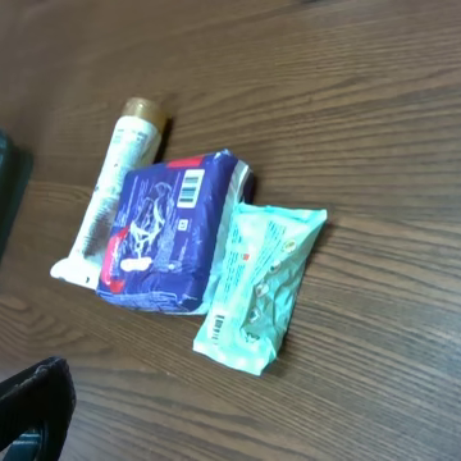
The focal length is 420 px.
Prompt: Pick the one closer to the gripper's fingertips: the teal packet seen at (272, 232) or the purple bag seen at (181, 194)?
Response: the teal packet

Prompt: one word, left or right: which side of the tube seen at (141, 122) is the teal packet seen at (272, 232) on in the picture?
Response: right

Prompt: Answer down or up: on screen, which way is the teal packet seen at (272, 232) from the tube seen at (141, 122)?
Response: down

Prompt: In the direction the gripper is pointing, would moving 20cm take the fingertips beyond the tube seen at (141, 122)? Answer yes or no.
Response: no

